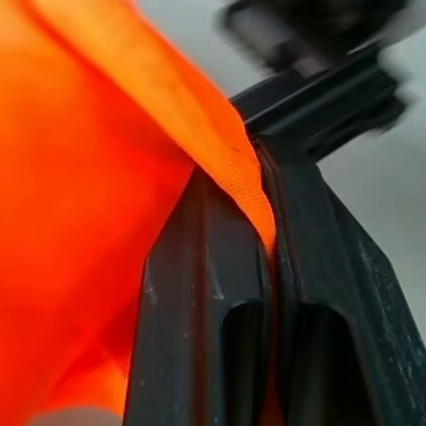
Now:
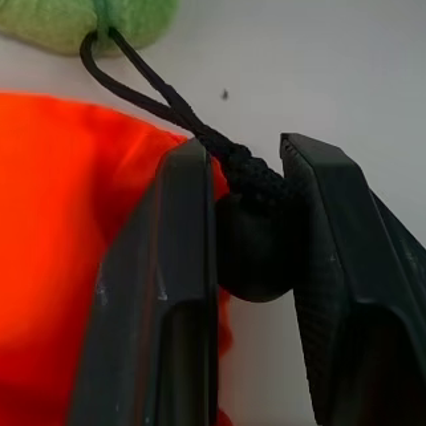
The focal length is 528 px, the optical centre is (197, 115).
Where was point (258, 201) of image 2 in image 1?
moved
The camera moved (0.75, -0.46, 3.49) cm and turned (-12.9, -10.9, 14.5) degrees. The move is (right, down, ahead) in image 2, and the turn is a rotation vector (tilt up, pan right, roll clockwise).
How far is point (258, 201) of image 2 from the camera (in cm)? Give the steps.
Same point in image 1: it moved, so can't triangulate
Depth by eye ≈ 8.2 cm
